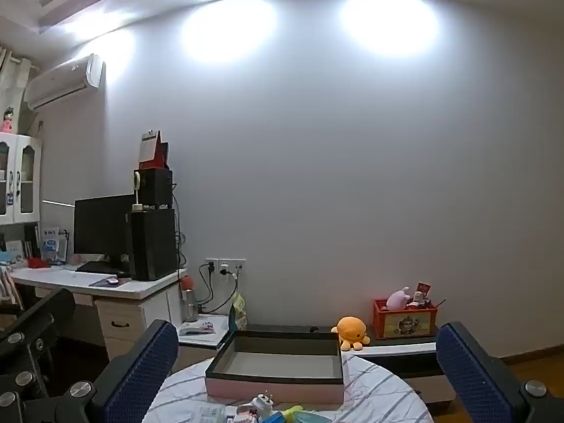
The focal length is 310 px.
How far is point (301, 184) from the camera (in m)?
1.688
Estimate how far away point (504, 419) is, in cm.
6.7
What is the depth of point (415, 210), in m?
1.666
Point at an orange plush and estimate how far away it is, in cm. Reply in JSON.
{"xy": [351, 330], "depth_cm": 143.7}
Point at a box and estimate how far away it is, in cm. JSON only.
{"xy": [407, 323], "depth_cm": 149.7}
